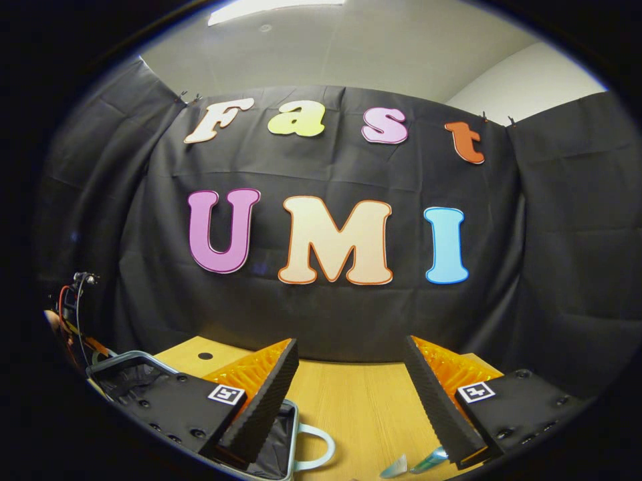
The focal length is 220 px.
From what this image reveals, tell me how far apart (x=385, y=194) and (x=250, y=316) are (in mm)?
677

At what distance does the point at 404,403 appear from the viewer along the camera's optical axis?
1.250 feet

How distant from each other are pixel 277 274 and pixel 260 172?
0.411m

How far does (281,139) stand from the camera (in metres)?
0.745

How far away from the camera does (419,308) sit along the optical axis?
656 millimetres

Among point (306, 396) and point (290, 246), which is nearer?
point (306, 396)

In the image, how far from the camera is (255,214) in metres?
0.689

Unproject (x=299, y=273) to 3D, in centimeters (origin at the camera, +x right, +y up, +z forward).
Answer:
(-7.0, -11.8, 66.8)

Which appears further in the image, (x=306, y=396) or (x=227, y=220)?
(x=227, y=220)

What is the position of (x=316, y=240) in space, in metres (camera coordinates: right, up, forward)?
(-0.014, 0.001, 0.685)

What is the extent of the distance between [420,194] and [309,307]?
0.610 metres

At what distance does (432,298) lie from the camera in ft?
2.158

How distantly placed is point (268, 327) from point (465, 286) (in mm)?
741

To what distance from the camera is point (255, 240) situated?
2.229ft

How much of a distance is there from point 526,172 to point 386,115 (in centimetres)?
80.0

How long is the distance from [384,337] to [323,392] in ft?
1.016

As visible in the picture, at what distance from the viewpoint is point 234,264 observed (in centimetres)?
65.9

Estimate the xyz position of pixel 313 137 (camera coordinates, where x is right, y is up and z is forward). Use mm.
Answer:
(-43, 457, 748)

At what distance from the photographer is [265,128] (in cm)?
75.5

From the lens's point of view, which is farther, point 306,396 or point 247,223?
point 247,223

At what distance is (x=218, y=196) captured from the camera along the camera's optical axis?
2.276 ft
